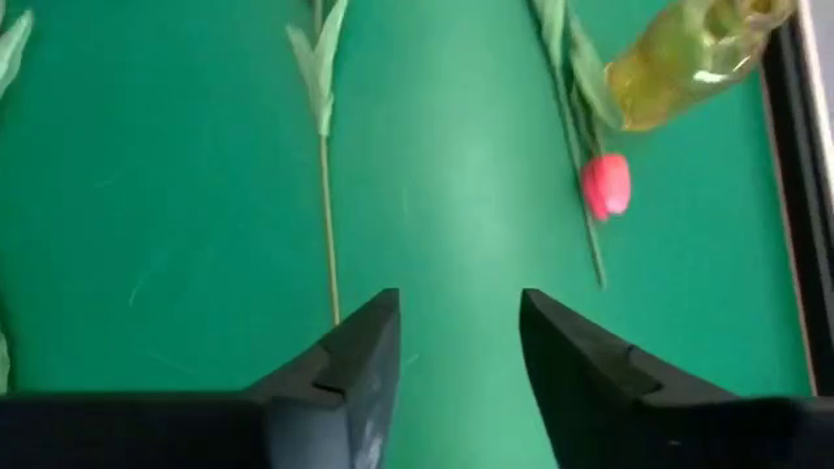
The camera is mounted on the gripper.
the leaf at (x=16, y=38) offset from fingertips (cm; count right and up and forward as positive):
(-32.1, +8.5, +25.5)
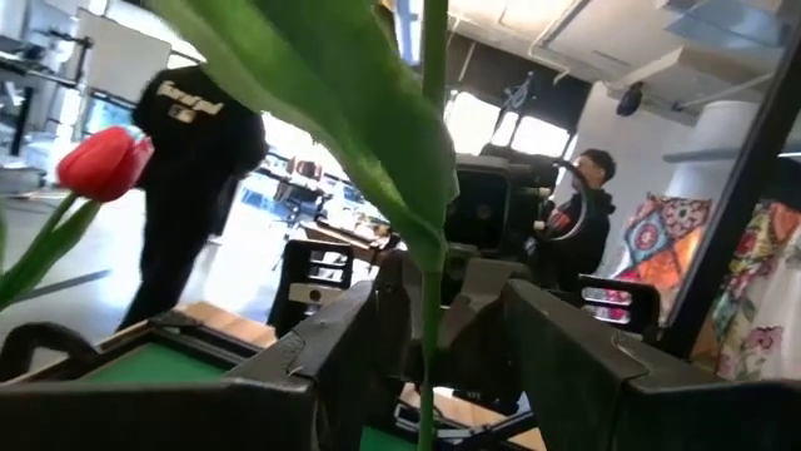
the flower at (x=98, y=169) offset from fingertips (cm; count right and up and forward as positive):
(-17.2, +1.3, +11.2)
